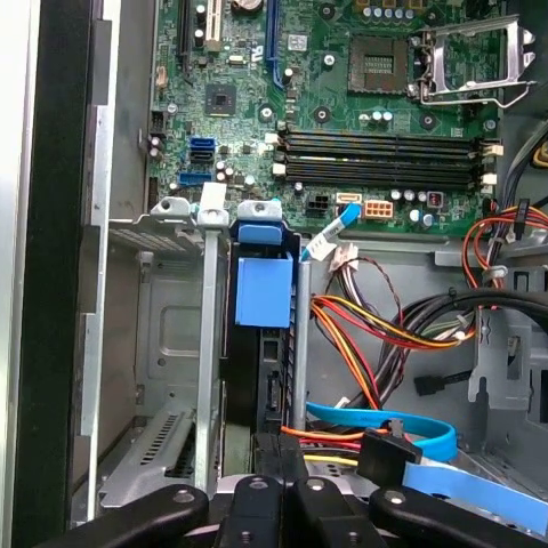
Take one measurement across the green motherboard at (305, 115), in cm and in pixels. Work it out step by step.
Actual size: about 24.1 cm
Endpoints: (151, 113), (497, 118)
Size in pixels = sqrt((497 - 151)^2 + (118 - 113)^2) = 346 px
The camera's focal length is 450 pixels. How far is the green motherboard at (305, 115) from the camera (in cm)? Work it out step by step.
Depth = focal length * actual size / size in pixels = 450 * 24.1 / 346 = 31.3 cm
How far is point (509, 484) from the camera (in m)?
0.26
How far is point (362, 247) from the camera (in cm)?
32.3
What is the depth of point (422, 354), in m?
0.33
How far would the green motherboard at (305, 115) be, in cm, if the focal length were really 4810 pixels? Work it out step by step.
Depth = focal length * actual size / size in pixels = 4810 * 24.1 / 346 = 335.0 cm
